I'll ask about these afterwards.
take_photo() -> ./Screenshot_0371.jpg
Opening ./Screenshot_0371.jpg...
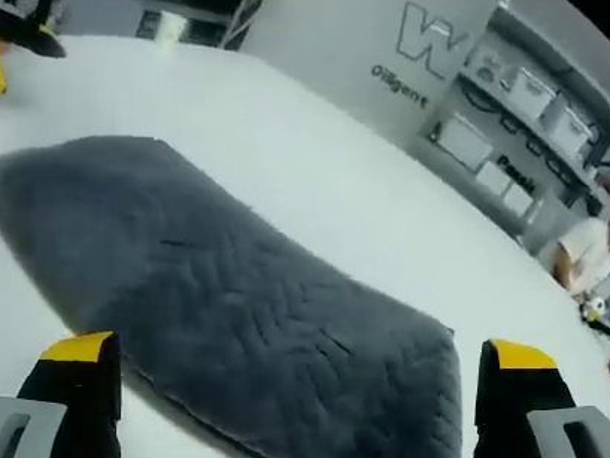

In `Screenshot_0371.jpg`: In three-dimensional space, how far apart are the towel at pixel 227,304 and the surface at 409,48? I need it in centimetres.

268.9cm

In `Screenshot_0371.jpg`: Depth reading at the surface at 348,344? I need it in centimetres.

19.2cm

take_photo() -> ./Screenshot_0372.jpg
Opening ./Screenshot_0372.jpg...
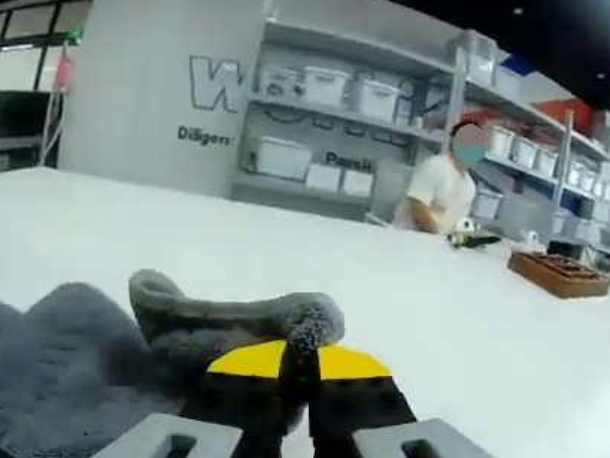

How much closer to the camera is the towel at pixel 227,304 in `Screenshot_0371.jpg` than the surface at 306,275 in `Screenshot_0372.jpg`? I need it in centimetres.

35.7cm

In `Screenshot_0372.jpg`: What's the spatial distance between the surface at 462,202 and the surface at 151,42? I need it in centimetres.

275.0cm

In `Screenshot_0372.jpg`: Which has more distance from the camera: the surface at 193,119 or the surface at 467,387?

the surface at 193,119

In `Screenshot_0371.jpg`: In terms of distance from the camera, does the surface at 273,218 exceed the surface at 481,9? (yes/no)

no

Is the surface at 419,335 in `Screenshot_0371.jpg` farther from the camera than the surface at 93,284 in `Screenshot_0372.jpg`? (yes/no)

no

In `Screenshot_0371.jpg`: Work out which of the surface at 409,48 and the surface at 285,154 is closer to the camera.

the surface at 285,154

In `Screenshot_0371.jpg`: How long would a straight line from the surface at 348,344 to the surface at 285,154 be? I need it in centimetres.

33.3cm

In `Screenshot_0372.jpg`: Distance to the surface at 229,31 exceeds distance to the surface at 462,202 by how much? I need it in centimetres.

66.4cm

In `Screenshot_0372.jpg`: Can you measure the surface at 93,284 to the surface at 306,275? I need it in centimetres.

34.1cm

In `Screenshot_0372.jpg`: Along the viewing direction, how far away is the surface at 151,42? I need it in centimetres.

218.2cm

